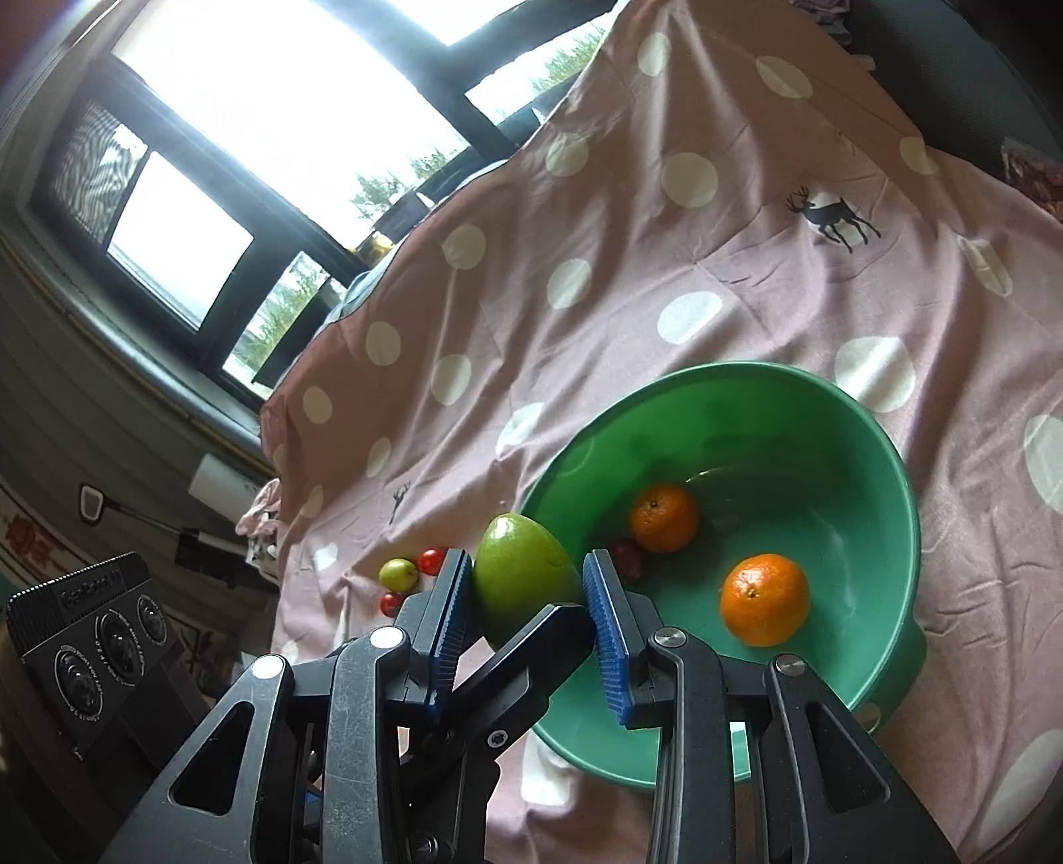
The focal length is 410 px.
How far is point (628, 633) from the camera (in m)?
0.08
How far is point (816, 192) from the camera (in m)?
0.27
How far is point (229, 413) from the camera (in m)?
1.18
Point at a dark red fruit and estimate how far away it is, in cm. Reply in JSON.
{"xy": [628, 555], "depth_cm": 23.7}
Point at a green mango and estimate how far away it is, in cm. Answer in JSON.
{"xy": [522, 579], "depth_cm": 11.0}
